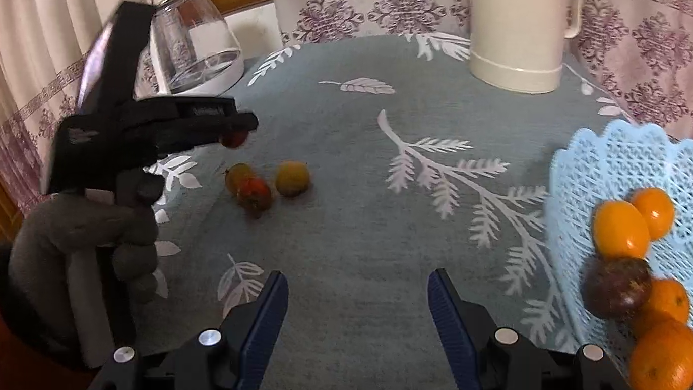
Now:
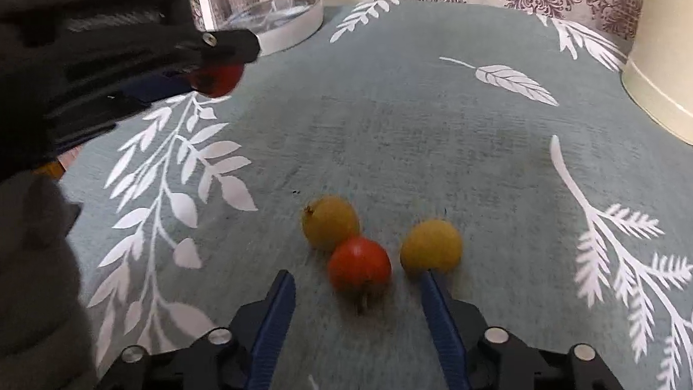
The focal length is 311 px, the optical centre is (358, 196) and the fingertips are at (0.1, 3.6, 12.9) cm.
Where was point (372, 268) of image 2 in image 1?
[256, 188]
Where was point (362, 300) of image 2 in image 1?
[253, 206]
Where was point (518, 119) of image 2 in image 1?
[360, 107]
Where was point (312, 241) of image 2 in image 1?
[231, 190]
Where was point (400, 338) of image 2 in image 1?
[276, 225]
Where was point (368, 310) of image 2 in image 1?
[260, 216]
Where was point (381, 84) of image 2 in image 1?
[276, 106]
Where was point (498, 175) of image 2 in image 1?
[339, 139]
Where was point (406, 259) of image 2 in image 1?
[277, 184]
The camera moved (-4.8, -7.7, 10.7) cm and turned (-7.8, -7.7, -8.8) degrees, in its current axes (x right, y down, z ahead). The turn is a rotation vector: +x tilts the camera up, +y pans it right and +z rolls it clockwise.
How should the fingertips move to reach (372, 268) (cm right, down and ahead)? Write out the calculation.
In image 1: (256, 188)
Lens distortion: small
Corrected for the turn = (256, 188) rotated by (7.8, 7.7, 8.8) degrees = (305, 134)
Shift in y = 134 − 268 = -134 px
Pixels from centre = 134 − 196 = -62 px
Depth = (focal length × move down − pixels from centre × move ahead) ÷ shift = (311 × (-7.7) − (-62) × 10.7) ÷ (-134) = (-2394.7 − (-663.4)) ÷ (-134) = -1731.3 ÷ (-134) = 12.9 cm
Right of the camera = (x − centre x) × depth ÷ focal length = (372 − 358) × 12.9 ÷ 311 = 0.6 cm
Down from the camera = (y − centre y) × depth ÷ focal length = (268 − 196) × 12.9 ÷ 311 = 3.0 cm
From the fingertips = (right, down, depth) − fingertips = (0.6, 3.0, 12.9) − (0.1, 3.6, 12.9) = (0.5, -0.6, 0.0) cm
If I closed now, would that point be between the fingertips? yes
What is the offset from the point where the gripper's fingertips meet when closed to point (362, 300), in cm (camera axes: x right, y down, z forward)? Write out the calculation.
In image 1: (253, 206)
Lens distortion: small
Corrected for the turn = (253, 206) rotated by (7.8, 7.7, 8.8) degrees = (300, 151)
Shift in y = 151 − 300 = -149 px
Pixels from centre = 151 − 196 = -45 px
Depth = (focal length × move down − pixels from centre × move ahead) ÷ shift = (311 × (-7.7) − (-45) × 10.7) ÷ (-149) = (-2394.7 − (-481.5)) ÷ (-149) = -1913.2 ÷ (-149) = 12.8 cm
Right of the camera ≈ 0.2 cm
Down from the camera ≈ 4.5 cm
From the fingertips = (right, down, depth) − fingertips = (0.2, 4.5, 12.8) − (0.1, 3.6, 12.9) = (0.1, 0.9, -0.1) cm
If I closed now, would that point be between the fingertips? yes
